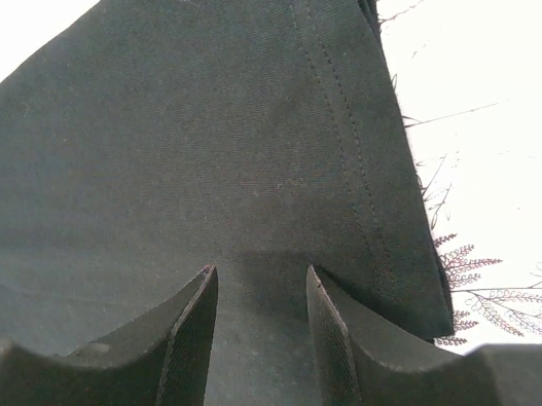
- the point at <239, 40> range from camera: 144 mm.
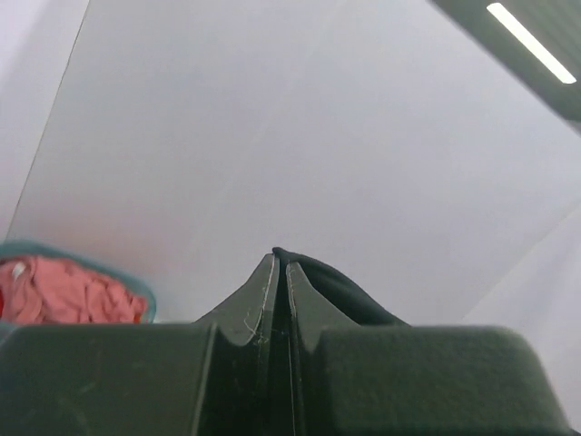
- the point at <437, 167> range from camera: 858 mm.
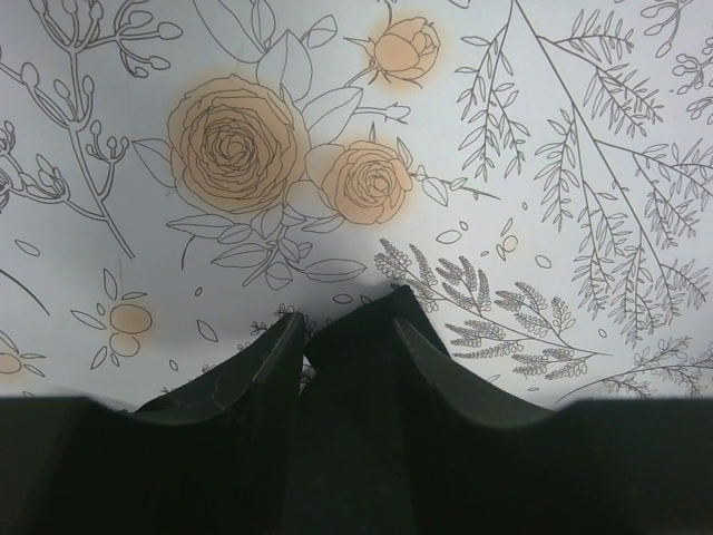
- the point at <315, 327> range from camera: 153 mm.
